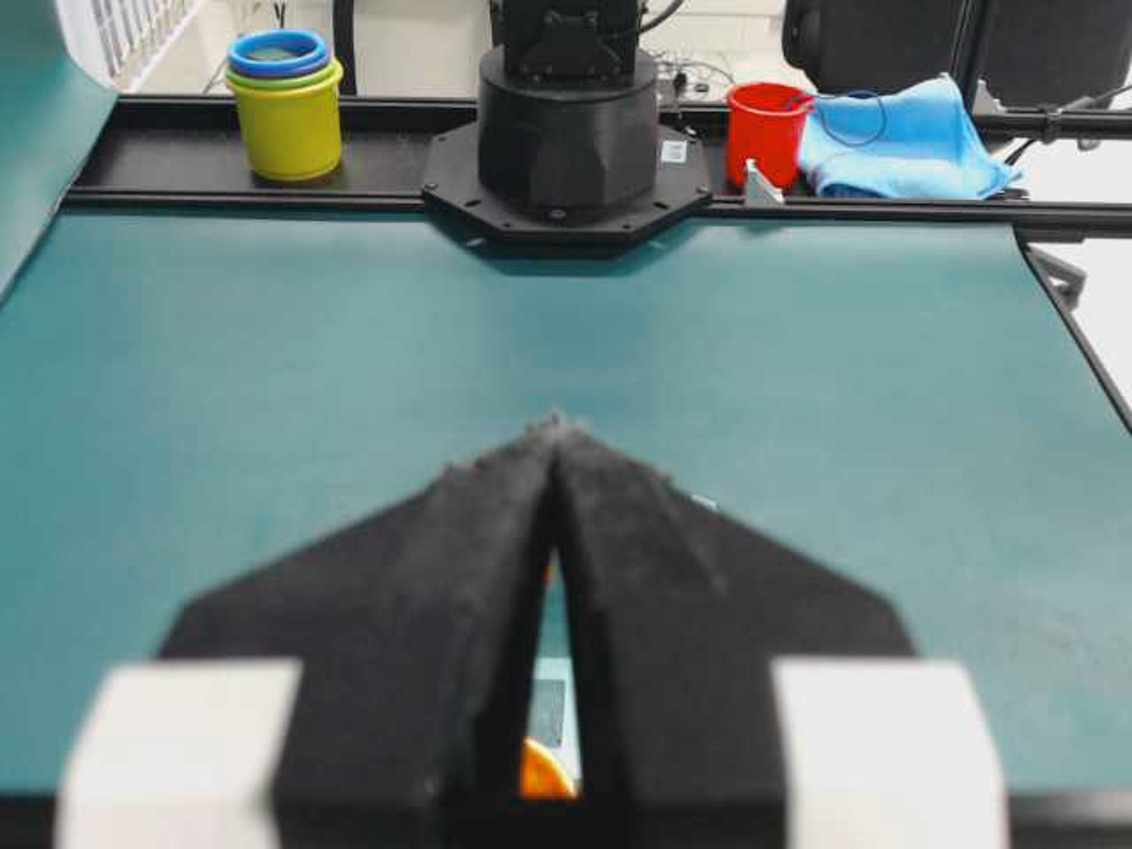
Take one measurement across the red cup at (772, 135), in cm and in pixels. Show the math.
Actual size ≈ 4.7 cm
Edge pixels: (727, 134), (800, 137)
Apparent size = √((800 − 727)² + (137 − 134)²) = 73 px
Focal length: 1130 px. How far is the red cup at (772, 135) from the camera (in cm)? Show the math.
Distance from the camera = focal length × actual size / apparent size = 1130 × 4.7 / 73 = 72.8 cm
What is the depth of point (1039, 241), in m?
0.714
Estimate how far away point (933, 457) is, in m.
0.524
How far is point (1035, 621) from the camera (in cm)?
43.6
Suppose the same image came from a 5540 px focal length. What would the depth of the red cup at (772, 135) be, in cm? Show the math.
Distance from the camera = focal length × actual size / apparent size = 5540 × 4.7 / 73 = 356.7 cm
